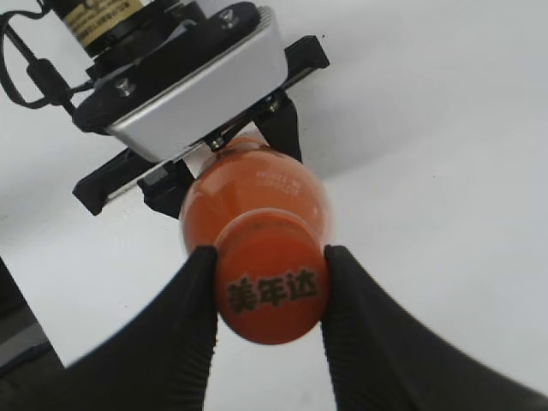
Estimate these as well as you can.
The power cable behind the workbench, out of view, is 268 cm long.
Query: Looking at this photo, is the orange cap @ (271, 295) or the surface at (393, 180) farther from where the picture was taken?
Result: The surface at (393, 180)
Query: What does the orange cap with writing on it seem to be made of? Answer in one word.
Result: Plastic
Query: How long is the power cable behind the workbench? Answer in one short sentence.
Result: The power cable is 268 cm long.
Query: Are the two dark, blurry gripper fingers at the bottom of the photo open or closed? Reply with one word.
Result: Open
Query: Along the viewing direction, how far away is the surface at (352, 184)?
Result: Approximately 13.5 inches
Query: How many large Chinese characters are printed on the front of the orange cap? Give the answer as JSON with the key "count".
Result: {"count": 3}
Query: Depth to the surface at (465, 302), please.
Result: Approximately 14.4 inches
